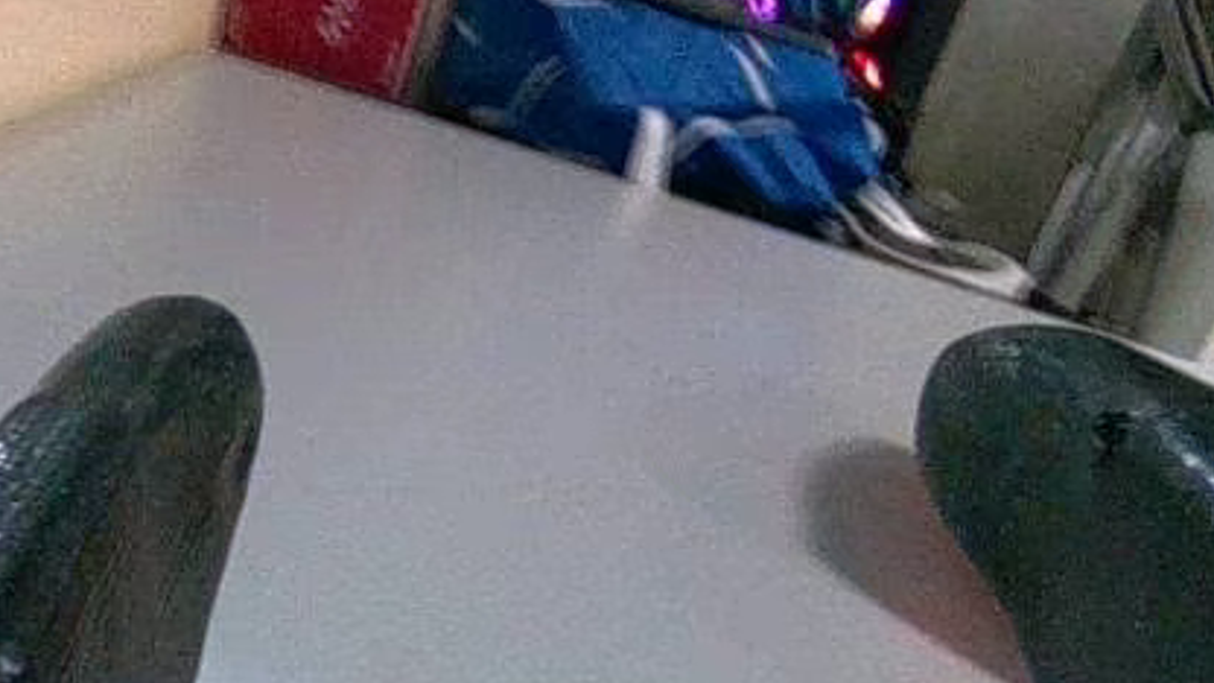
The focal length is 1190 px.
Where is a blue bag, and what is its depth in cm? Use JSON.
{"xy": [669, 97], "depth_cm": 88.2}
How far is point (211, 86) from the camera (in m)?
0.754
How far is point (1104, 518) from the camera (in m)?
0.078
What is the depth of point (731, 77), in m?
0.904
